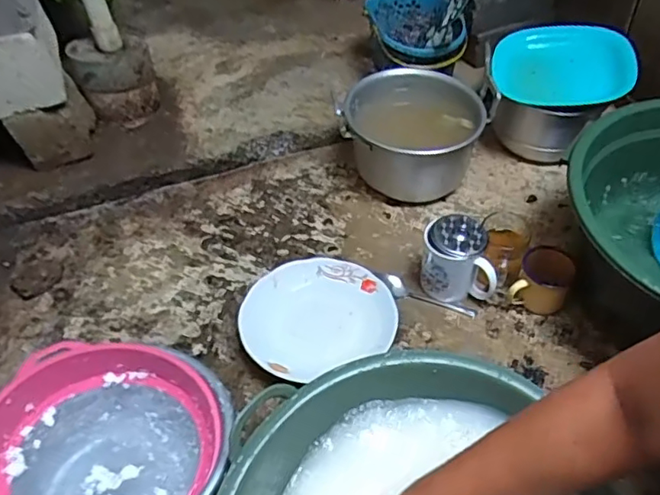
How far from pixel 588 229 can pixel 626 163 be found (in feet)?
0.814

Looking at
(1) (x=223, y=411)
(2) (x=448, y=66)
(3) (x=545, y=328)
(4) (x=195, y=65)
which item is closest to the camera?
(1) (x=223, y=411)

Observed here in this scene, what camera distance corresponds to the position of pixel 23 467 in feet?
1.956

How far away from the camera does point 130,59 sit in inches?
38.50

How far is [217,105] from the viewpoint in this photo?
108.1 cm

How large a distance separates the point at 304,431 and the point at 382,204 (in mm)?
453

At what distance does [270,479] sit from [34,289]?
441mm

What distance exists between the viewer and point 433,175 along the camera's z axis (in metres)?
0.885

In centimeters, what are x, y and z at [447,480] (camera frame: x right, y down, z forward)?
(9.7, 19.1, 44.7)

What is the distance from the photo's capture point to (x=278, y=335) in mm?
732

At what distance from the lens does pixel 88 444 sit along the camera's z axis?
61.7 centimetres

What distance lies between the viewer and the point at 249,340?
28.12 inches

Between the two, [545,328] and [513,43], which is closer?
[545,328]

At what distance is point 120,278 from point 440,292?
44.1 centimetres

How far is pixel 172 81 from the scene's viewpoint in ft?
3.747

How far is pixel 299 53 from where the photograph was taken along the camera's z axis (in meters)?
1.205

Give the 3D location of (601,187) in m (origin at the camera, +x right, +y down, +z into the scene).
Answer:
(0.414, -0.092, 0.830)

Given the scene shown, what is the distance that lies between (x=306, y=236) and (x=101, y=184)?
31.2 cm

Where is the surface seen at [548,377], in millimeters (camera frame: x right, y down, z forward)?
(283, 168, 696)

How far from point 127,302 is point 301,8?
0.857 meters

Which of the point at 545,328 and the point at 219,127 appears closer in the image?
the point at 545,328

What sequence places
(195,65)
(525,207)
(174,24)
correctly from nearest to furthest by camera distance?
(525,207) < (195,65) < (174,24)
